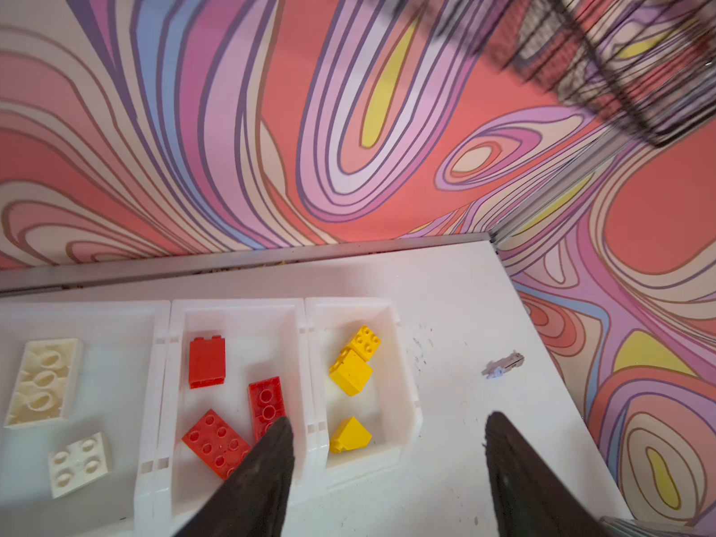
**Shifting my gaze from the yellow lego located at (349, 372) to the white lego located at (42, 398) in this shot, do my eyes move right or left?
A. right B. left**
B.

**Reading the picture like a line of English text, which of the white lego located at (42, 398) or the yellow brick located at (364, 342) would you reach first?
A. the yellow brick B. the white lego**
B.

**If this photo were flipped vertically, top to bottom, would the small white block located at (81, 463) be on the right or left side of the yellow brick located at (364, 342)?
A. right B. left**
B.

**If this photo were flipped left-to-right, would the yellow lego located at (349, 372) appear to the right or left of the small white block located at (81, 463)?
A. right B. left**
B.

